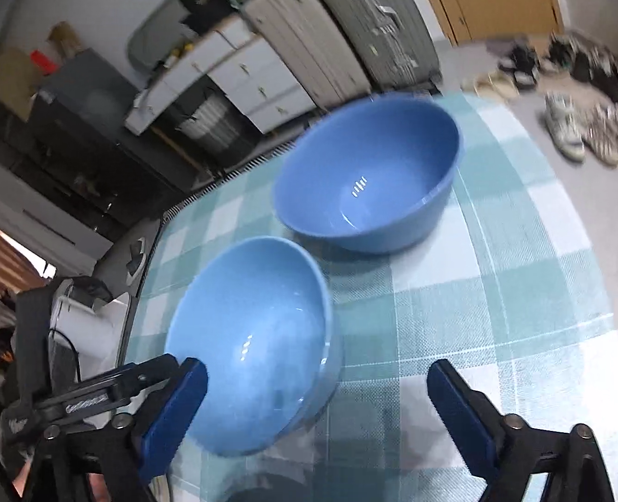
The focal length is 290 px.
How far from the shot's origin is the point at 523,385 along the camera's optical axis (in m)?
0.138

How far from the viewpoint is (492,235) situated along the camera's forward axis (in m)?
0.208

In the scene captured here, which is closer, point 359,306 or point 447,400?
point 447,400

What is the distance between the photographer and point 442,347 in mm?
187

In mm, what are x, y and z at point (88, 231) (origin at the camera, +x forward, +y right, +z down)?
(2205, -2193, -277)

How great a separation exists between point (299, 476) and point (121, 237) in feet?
9.675

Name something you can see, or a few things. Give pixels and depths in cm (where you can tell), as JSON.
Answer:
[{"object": "lighter bowl", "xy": [257, 335], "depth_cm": 26.2}, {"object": "floor", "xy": [555, 175]}]

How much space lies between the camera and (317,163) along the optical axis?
0.280 metres

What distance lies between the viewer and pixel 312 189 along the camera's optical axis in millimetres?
274

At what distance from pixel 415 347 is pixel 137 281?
6.215 feet

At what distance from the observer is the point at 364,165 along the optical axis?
0.289 m

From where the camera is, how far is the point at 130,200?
6.236 ft

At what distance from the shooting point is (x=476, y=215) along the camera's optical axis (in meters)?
0.225

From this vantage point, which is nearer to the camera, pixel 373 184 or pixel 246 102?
pixel 373 184

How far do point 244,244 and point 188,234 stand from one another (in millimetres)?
327

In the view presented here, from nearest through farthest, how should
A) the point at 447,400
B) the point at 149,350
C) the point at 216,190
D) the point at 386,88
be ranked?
1. the point at 447,400
2. the point at 149,350
3. the point at 216,190
4. the point at 386,88

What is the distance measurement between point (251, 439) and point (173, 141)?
187.7cm

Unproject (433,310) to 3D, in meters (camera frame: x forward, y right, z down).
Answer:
(0.206, 0.098, 0.045)
